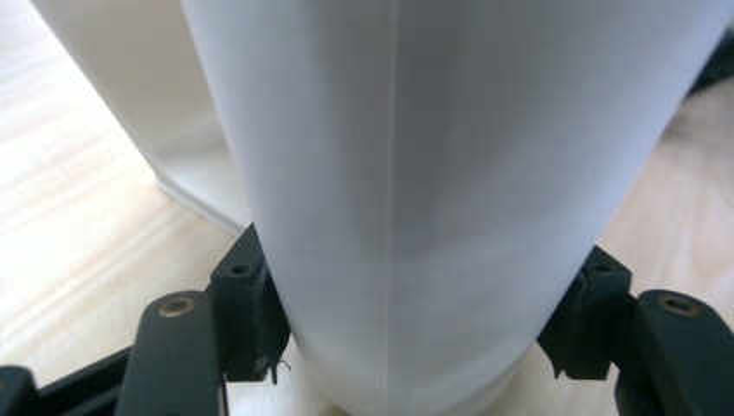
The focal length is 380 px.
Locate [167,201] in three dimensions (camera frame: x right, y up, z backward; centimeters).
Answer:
(-8.1, 0.3, -15.1)

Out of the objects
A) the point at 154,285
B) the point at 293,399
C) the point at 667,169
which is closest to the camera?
the point at 293,399

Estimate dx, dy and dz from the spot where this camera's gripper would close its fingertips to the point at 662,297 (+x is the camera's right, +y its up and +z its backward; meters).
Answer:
(0.041, -0.008, 0.050)

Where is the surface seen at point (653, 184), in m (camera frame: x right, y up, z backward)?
(0.119, 0.010, -0.155)

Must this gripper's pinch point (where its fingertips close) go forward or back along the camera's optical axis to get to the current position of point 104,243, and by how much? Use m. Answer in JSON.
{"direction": "forward", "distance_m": 0.029}

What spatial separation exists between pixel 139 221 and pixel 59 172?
51mm

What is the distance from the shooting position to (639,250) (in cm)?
13.7

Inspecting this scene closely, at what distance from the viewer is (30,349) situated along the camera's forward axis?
0.393 feet

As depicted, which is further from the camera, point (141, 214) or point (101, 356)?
point (141, 214)

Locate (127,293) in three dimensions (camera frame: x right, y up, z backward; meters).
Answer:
(-0.084, -0.030, -0.130)

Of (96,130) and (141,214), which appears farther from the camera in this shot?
(96,130)

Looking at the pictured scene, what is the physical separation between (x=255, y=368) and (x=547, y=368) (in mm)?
88

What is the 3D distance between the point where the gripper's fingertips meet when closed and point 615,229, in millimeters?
90

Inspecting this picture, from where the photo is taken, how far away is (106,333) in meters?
0.12

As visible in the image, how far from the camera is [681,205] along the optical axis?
0.15m

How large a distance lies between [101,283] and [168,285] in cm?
2.6

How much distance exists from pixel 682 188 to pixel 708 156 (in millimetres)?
26

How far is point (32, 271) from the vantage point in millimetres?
135

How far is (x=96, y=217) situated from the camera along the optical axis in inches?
5.86

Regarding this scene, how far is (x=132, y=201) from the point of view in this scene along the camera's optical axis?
153 millimetres

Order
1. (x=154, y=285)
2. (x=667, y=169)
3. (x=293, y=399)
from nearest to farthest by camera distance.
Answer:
(x=293, y=399), (x=154, y=285), (x=667, y=169)

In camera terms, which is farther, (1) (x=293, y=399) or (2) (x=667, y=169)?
(2) (x=667, y=169)

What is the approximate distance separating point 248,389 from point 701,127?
0.724 feet

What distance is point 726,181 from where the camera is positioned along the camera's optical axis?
0.510ft

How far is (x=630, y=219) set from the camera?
0.14 metres

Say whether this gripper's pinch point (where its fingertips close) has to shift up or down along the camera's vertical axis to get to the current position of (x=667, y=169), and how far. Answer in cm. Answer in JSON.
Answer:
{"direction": "up", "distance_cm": 2.4}
